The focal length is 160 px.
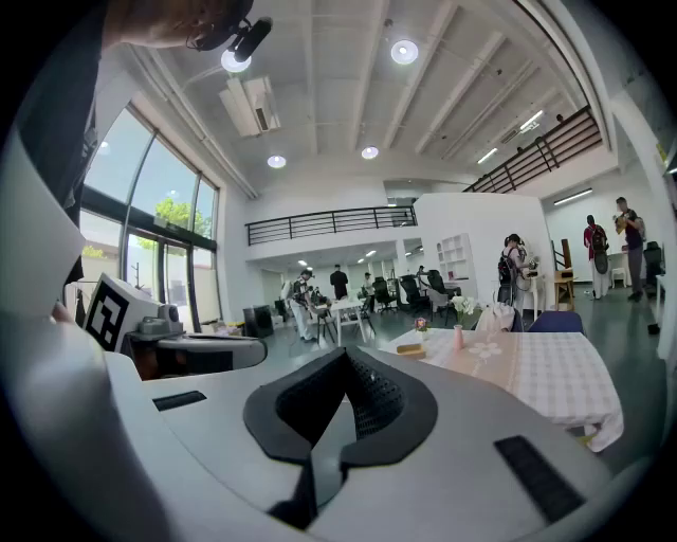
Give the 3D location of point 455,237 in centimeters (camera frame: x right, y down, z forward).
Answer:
(295.9, -81.6, 365.8)

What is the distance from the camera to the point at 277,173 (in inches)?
205.75

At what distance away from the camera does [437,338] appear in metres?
0.968

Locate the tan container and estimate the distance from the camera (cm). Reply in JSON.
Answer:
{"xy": [410, 350], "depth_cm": 85.3}

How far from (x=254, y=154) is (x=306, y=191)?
226.4 centimetres

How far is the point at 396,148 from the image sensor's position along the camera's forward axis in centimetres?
520.6

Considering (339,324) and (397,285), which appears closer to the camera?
(339,324)

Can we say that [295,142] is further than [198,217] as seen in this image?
Yes

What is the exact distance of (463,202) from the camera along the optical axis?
3.251 metres

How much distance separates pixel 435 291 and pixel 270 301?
5462 mm

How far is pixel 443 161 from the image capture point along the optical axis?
18.132 feet

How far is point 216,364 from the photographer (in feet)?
0.349

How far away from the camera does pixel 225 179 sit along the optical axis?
154.65 inches

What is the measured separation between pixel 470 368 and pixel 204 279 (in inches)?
195.62

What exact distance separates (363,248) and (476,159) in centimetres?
649.5

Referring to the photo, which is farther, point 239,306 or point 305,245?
point 305,245

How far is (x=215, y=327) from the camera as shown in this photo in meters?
2.886

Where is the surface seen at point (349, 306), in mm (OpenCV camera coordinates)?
(131, 706, 2937)
